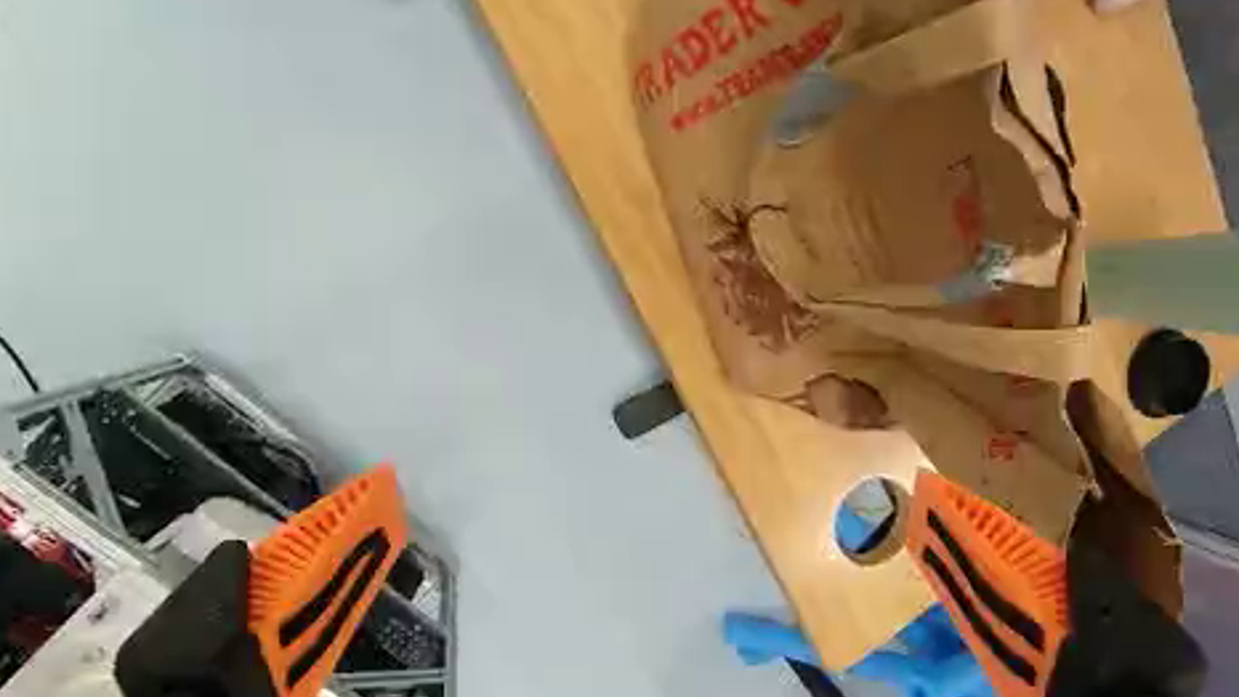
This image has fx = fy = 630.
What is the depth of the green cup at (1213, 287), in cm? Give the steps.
Actual size: about 7.4 cm
Opposite edges: (1213, 235), (1213, 331)
Size in the image = 331 - 235 = 96 px
Depth = focal length * actual size / size in the image = 630 * 7.4 / 96 = 48.6 cm
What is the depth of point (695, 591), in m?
1.29
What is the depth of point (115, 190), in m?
0.94
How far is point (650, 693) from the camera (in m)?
1.29
